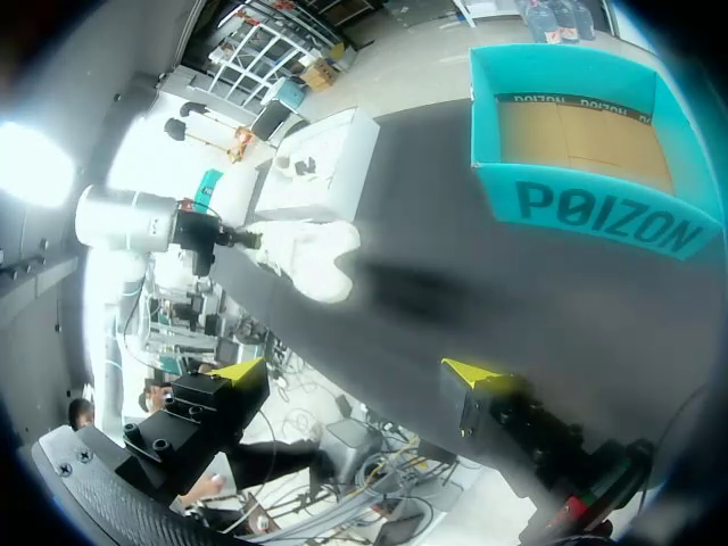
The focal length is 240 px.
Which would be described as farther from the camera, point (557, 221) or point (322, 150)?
point (322, 150)

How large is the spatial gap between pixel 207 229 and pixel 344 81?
3.02 meters

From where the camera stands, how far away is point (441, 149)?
17.02 inches

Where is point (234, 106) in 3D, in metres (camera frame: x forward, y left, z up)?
(3.304, 2.310, 3.195)

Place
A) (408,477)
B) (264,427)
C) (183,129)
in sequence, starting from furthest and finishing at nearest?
(183,129) > (264,427) > (408,477)

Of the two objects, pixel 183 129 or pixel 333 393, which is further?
pixel 183 129

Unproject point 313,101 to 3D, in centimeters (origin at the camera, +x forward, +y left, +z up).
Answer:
(264.1, 59.1, 236.8)

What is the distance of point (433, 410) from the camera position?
349 millimetres

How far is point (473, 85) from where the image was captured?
238 millimetres

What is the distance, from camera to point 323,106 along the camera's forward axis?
240.7cm

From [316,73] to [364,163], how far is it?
2849mm

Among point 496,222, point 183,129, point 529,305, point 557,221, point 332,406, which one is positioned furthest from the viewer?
point 183,129

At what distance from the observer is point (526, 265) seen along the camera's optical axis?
0.987 ft

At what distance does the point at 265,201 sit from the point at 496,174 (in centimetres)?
71.3

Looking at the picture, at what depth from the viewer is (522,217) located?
0.29 m

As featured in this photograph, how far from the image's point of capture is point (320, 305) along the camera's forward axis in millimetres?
578

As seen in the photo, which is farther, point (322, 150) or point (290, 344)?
point (290, 344)

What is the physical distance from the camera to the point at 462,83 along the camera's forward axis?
1.23 m

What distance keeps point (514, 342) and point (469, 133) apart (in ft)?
1.33

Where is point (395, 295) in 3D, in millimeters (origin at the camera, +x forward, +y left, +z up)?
(448, -73, -39)

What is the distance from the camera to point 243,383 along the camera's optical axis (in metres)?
0.08

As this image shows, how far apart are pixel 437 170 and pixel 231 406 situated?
493 millimetres

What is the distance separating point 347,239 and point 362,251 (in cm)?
27.6
